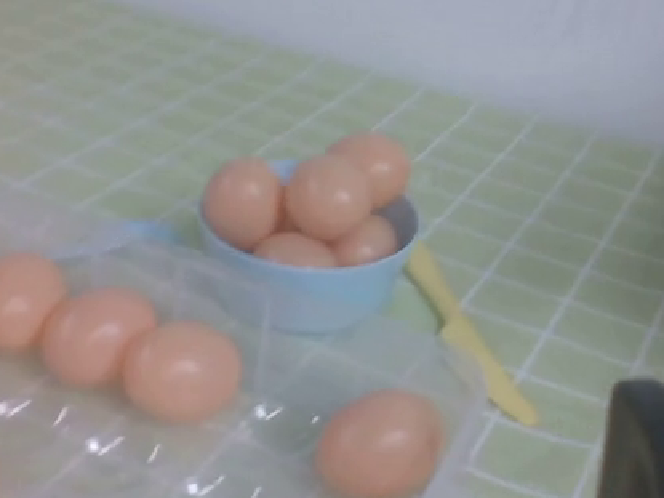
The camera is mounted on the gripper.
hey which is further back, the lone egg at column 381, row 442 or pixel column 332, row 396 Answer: pixel column 332, row 396
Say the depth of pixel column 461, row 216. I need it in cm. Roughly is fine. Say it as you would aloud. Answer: sixty-three centimetres
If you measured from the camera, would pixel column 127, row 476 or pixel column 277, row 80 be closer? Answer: pixel column 127, row 476
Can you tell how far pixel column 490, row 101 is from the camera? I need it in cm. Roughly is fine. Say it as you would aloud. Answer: eighty centimetres
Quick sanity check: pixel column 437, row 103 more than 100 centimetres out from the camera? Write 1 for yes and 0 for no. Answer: 0
